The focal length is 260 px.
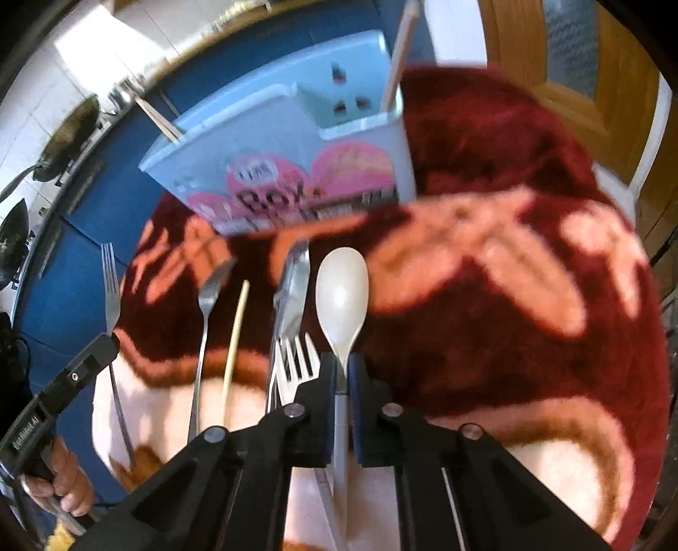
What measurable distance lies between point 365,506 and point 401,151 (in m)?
0.196

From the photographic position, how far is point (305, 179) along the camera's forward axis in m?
0.153

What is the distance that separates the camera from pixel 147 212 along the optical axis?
513mm

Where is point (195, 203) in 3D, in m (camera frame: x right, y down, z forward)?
(-0.117, -0.074, 0.179)

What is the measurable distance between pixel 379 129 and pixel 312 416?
137 millimetres

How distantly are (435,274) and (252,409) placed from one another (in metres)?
0.133

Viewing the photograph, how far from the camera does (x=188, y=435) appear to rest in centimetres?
14.5

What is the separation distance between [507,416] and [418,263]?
0.317 feet

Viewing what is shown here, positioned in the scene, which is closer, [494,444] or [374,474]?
[494,444]

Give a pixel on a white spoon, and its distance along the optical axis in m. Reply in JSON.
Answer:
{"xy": [341, 293], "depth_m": 0.134}

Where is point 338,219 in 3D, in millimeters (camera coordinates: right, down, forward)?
(-1, -53, 180)

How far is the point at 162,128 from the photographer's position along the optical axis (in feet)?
0.502

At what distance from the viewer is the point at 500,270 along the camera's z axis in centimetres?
12.4

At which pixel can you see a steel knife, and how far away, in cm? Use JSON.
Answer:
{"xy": [290, 293], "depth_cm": 16.4}

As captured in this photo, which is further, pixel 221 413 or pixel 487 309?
pixel 221 413

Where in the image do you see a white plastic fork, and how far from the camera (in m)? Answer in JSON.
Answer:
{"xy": [297, 360], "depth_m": 0.142}

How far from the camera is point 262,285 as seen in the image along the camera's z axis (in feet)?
0.578

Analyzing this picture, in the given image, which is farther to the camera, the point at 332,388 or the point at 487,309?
the point at 487,309

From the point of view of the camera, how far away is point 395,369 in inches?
4.88

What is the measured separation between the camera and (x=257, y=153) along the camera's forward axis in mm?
131

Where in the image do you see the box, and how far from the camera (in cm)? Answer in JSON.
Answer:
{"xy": [276, 170], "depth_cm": 14.5}

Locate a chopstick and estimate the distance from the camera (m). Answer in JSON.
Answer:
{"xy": [235, 335], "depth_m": 0.160}
